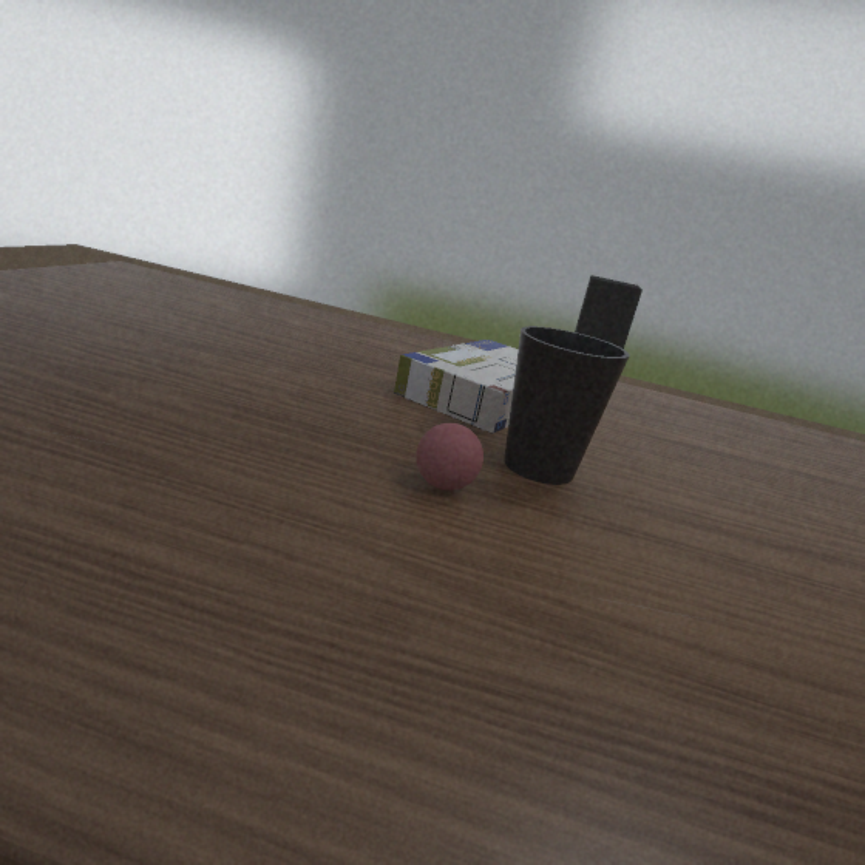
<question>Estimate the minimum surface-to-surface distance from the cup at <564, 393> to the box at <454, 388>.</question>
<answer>1.1 inches</answer>
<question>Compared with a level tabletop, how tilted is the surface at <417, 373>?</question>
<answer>90 deg</answer>
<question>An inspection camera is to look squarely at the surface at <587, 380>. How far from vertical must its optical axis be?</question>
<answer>83 deg</answer>
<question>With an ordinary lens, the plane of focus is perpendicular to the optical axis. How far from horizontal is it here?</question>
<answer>69 deg</answer>
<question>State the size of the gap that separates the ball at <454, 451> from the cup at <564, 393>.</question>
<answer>1.6 inches</answer>
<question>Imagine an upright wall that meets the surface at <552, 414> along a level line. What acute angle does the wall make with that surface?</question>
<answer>7 deg</answer>
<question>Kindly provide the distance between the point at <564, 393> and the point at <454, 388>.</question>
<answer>4.9 inches</answer>
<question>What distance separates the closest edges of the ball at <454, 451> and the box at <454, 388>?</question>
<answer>3.6 inches</answer>
